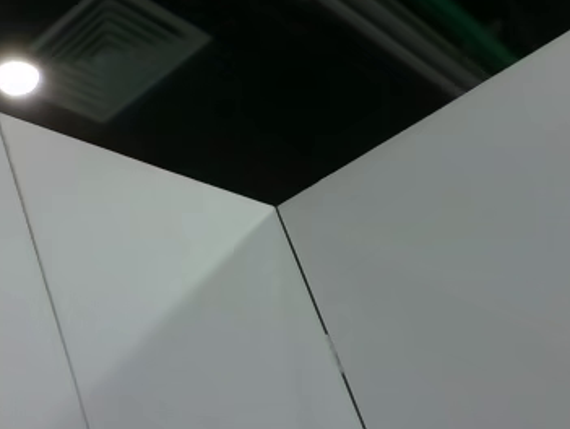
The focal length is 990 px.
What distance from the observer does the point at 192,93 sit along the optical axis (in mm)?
3416

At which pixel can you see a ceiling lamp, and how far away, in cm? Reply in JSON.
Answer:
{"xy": [18, 77], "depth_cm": 302.8}

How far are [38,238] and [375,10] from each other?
3.066 metres

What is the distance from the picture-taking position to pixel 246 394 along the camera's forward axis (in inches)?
31.98

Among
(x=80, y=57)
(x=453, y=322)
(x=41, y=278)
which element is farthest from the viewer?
(x=80, y=57)

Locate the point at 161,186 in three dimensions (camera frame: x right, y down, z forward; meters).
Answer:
(-0.112, -0.026, 0.894)

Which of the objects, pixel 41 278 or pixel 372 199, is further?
pixel 372 199

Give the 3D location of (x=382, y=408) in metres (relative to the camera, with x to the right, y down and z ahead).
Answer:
(0.092, 0.184, 0.935)

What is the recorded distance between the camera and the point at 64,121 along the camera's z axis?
315.1 centimetres

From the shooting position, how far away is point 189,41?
10.844 ft

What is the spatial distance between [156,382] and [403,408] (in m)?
0.297

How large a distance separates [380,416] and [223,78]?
8.648ft

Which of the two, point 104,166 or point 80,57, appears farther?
point 80,57

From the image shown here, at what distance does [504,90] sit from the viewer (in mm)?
973

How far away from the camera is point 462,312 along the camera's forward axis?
925mm

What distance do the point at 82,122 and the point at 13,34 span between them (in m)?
0.371

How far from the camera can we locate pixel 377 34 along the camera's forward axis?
12.174ft

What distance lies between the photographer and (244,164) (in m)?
3.656
